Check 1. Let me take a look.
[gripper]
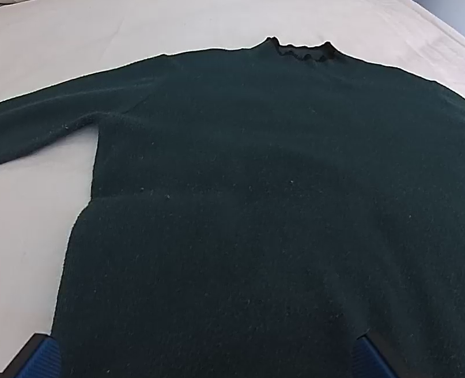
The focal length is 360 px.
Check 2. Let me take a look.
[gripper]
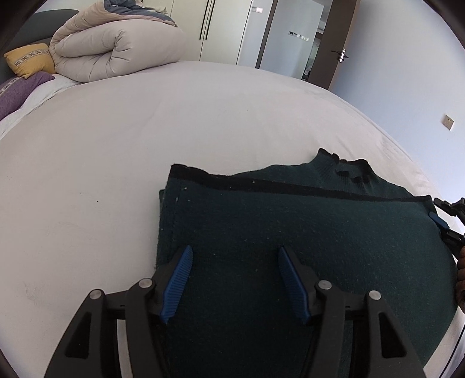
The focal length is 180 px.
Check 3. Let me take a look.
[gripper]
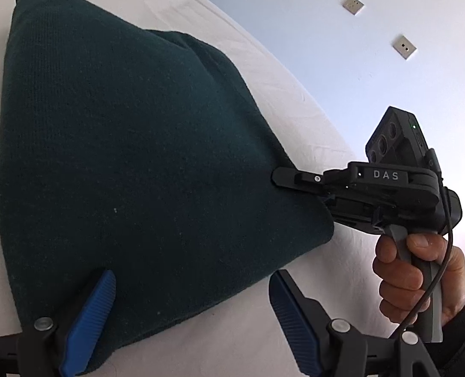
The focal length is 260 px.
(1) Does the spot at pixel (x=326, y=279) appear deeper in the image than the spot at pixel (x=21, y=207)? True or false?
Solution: true
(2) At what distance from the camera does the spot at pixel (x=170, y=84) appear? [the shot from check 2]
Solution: about 17.5 inches
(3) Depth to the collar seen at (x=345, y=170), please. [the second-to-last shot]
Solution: about 9.0 inches
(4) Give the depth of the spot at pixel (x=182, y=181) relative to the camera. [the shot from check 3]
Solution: about 7.0 inches
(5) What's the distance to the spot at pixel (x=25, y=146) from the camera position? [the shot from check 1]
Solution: about 13.0 inches
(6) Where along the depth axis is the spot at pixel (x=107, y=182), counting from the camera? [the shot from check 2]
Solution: about 5.9 inches
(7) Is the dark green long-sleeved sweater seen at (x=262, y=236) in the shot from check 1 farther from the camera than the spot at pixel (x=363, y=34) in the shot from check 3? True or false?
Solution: false
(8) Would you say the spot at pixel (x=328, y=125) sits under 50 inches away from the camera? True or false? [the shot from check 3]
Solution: true
